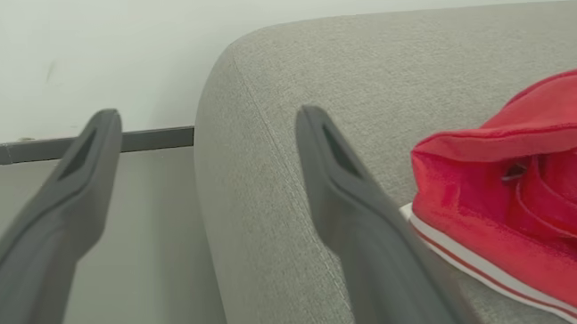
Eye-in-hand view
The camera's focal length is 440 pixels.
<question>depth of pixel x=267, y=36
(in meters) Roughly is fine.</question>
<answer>0.53 meters</answer>
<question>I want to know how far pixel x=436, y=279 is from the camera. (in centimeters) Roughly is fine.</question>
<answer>8 centimeters</answer>
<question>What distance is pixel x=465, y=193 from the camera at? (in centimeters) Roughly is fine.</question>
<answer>26 centimeters</answer>
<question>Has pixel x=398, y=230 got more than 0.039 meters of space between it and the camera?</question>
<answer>yes</answer>
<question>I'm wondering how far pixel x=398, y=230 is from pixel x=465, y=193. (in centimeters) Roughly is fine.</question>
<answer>19 centimeters</answer>
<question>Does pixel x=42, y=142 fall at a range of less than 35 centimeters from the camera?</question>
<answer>no</answer>
